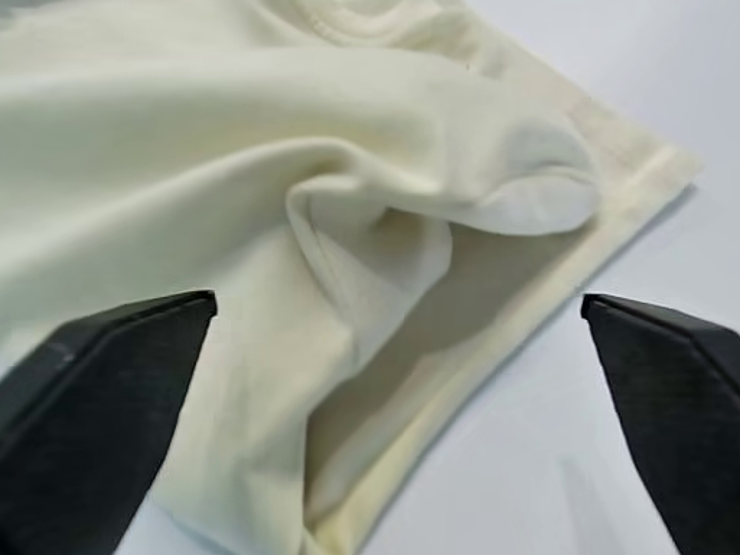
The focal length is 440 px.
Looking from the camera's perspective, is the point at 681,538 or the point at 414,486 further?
the point at 414,486

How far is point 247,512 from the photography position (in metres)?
0.109

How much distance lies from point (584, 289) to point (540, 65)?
0.114 m

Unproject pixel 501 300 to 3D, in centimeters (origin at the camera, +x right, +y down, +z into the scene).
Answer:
(4.4, 0.8, 14.5)

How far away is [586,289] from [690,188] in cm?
7.0

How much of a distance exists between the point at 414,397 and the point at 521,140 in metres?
0.084

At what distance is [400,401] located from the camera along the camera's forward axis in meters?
0.132

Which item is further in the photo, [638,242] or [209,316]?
[638,242]

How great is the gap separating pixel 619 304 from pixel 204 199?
0.112 metres

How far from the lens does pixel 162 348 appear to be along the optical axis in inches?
3.32

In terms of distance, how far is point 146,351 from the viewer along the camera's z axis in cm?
7.9

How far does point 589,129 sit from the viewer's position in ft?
0.582

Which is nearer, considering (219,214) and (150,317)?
(150,317)

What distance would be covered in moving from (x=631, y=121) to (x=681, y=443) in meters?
0.163

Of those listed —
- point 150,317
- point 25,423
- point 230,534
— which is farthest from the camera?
point 230,534

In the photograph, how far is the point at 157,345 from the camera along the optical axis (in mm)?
83

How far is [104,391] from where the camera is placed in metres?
0.068

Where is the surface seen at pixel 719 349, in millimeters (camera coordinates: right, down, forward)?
(52, 11, 61)

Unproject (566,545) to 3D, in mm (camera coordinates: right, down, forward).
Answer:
(53, 72, 115)

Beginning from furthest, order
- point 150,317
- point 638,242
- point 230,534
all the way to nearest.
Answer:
point 638,242 → point 230,534 → point 150,317

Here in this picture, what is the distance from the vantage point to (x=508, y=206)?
0.123m

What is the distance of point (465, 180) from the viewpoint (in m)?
0.117
